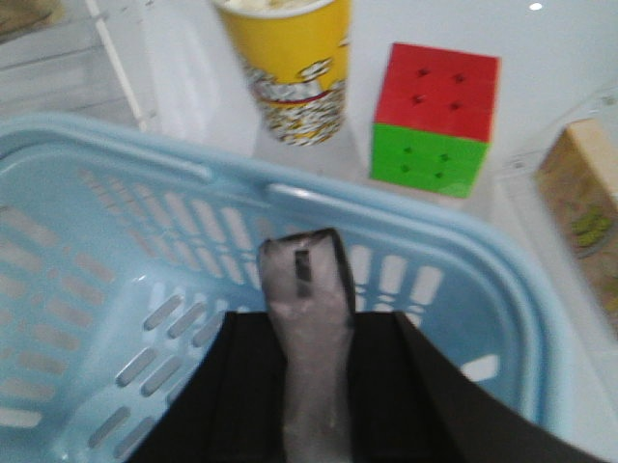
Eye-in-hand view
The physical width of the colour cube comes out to 8.6 centimeters.
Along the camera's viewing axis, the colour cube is 36.4 centimeters out.
